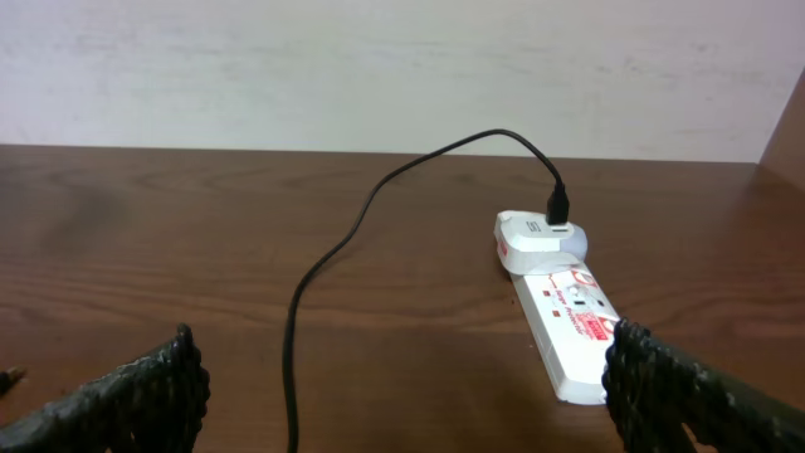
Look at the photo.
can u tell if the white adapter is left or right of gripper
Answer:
right
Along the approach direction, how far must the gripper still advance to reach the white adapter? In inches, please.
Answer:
6.9 inches
